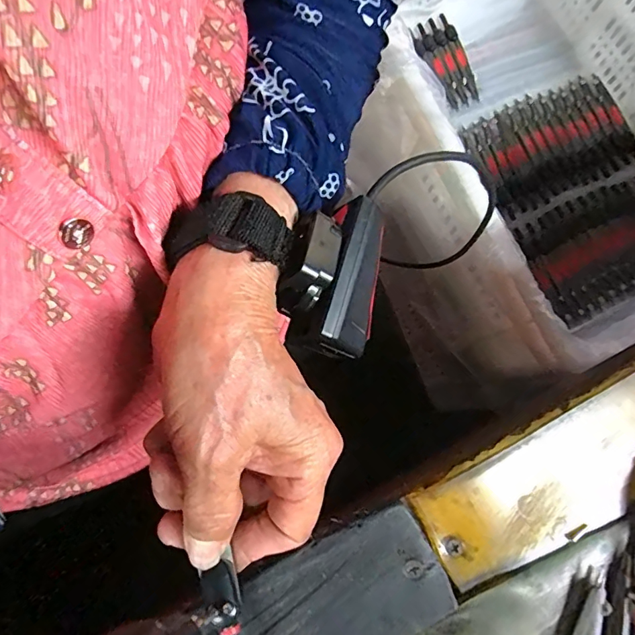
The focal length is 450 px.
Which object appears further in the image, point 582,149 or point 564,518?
point 582,149

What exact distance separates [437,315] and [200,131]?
15.41 inches

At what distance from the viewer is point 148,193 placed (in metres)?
0.169

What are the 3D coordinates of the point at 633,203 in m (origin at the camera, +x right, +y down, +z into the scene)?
(0.388, -0.140, 0.560)

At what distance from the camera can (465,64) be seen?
0.587 m

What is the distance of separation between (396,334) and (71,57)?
12.90 inches

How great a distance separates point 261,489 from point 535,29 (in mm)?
692

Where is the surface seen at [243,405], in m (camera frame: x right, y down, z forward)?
(-0.026, 0.031, 0.159)

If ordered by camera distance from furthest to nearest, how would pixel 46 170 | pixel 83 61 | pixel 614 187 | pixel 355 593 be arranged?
pixel 614 187 > pixel 355 593 > pixel 46 170 > pixel 83 61

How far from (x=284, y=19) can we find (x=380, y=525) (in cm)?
23.1

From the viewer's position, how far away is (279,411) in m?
0.166

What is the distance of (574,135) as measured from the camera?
1.876 ft

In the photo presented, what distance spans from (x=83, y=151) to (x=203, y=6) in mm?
64

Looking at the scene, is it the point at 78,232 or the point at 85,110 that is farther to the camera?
the point at 78,232

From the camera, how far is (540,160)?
0.563 metres

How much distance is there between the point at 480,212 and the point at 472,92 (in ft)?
1.014

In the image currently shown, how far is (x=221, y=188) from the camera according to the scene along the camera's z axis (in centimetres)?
19.3

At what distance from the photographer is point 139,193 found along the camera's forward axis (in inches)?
6.66

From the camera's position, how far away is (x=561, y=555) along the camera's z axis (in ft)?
0.643

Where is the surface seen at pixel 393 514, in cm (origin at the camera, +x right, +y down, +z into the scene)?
(3.2, 8.4, 19.4)

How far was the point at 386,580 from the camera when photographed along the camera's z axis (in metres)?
0.189

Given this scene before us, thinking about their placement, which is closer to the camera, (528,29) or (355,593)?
(355,593)

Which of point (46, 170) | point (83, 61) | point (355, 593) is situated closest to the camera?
point (83, 61)
